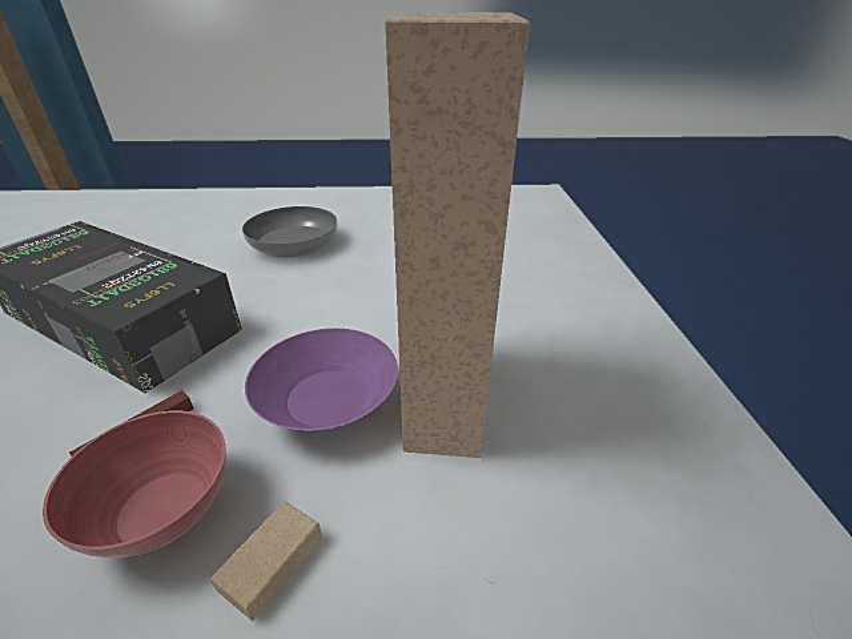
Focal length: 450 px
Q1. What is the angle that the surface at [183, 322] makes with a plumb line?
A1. Roughly 0°.

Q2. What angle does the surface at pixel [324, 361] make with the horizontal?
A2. Roughly 44°.

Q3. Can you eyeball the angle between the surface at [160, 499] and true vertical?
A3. Roughly 90°.

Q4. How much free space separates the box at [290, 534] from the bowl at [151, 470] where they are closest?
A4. Roughly 2.7 cm.

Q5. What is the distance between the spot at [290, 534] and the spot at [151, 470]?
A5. Roughly 11.0 cm.

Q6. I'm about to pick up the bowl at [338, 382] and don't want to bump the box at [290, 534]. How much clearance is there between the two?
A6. Roughly 4.2 cm.

